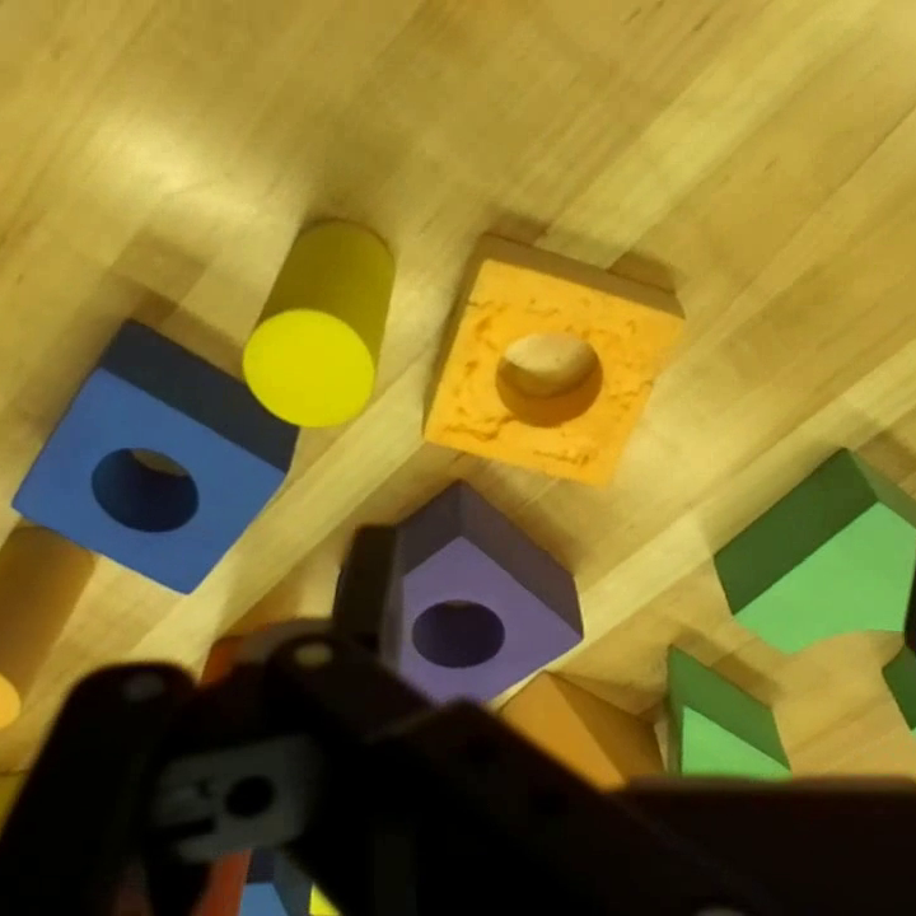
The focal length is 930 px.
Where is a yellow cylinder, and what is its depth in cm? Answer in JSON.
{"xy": [321, 328], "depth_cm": 26.1}
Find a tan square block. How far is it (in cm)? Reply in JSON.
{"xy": [625, 373], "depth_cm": 32.9}
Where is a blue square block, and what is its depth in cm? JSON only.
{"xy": [230, 496], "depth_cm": 33.8}
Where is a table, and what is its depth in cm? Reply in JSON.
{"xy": [755, 153], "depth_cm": 30.7}
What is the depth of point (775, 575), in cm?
36.8
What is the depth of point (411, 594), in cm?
36.5
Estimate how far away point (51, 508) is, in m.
0.340
